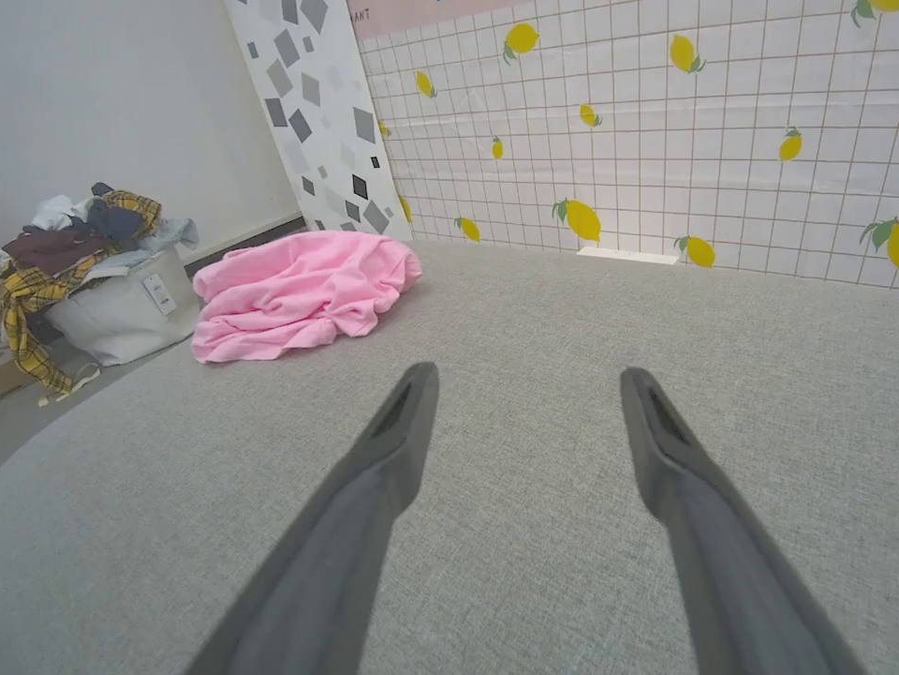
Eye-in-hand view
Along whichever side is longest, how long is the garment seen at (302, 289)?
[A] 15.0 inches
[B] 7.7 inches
[B] 7.7 inches
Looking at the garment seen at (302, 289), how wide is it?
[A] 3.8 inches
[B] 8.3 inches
[A] 3.8 inches
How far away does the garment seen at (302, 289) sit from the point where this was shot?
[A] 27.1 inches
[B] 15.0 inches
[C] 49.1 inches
[B] 15.0 inches
